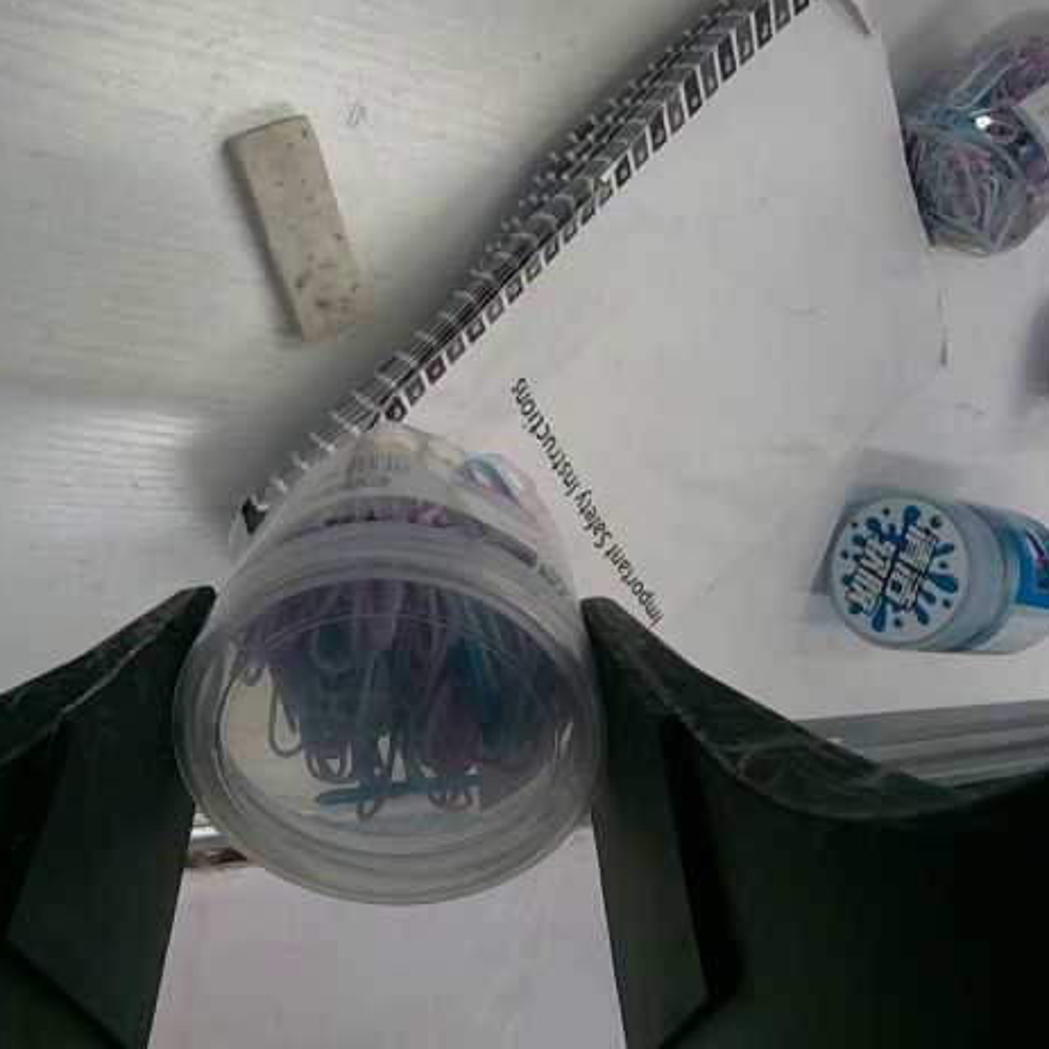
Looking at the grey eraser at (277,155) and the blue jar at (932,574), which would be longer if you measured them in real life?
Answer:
The blue jar.
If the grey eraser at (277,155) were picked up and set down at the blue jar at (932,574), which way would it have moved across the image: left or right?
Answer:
Right.
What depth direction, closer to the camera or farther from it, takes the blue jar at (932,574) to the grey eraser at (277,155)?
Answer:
Closer.
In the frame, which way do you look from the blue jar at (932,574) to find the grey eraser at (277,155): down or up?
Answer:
Up.
